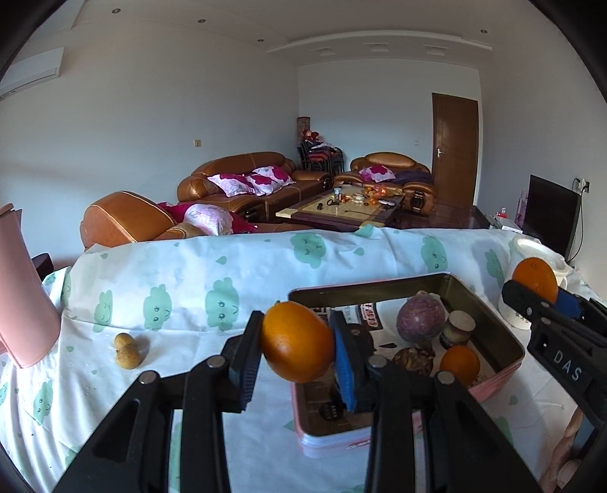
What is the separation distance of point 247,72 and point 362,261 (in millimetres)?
3854

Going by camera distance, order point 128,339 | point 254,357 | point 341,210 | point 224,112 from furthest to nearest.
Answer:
1. point 224,112
2. point 341,210
3. point 128,339
4. point 254,357

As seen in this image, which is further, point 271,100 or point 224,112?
point 271,100

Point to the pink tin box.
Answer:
[489, 391]

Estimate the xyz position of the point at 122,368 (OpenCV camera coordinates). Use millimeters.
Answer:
(-188, 118, 178)

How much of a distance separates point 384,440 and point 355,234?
30.5 cm

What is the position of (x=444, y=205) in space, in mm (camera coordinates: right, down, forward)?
(2756, -1014, 3631)

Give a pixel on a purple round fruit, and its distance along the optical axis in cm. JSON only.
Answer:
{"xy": [420, 317], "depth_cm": 18.3}

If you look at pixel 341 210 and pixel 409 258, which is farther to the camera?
pixel 341 210

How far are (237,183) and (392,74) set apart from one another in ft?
11.686

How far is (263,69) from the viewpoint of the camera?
292.8 cm

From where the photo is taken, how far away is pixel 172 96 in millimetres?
1876

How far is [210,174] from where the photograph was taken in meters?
2.394

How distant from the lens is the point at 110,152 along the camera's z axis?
1507mm

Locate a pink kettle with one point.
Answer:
[23, 299]

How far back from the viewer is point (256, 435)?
137 millimetres

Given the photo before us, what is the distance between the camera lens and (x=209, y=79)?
7.213 ft

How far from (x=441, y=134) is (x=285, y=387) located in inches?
179.50

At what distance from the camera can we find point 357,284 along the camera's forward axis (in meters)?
0.235

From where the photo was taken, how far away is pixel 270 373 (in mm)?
192

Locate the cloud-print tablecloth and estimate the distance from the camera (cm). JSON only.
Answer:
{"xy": [190, 280], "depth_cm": 27.5}
